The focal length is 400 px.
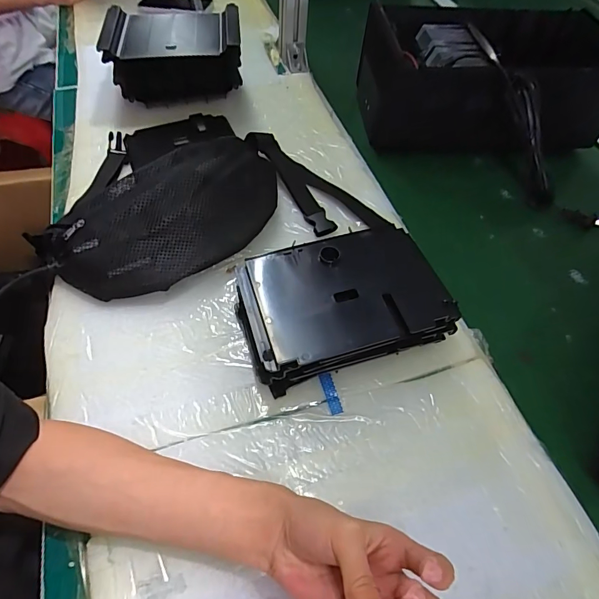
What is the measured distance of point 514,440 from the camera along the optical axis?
37.1cm

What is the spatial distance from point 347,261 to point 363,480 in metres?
0.20

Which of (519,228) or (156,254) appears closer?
(156,254)

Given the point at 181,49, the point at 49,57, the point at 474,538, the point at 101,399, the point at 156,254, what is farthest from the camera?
the point at 49,57

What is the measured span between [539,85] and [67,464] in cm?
69.4

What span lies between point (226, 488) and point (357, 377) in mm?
161

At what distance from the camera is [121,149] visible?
1.891 ft

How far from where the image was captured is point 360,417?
378 mm

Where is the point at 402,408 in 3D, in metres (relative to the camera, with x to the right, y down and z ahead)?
(0.099, 0.104, 0.386)

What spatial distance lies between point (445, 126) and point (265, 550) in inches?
23.11

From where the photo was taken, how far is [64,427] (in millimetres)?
324

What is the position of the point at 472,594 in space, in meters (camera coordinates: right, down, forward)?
(0.132, 0.226, 0.307)

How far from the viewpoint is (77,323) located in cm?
42.7

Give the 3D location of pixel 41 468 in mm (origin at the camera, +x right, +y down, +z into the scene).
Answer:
(-190, 125, 296)

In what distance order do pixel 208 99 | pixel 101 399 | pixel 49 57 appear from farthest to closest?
pixel 49 57
pixel 208 99
pixel 101 399

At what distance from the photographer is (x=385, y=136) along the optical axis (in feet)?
2.05

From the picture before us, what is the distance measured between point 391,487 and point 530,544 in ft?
0.38

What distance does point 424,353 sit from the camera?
0.42m

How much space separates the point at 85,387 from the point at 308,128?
483mm

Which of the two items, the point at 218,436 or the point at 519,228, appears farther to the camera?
the point at 519,228

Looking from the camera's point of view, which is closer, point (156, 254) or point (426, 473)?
point (426, 473)

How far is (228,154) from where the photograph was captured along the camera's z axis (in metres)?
0.49

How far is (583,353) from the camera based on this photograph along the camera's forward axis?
446mm
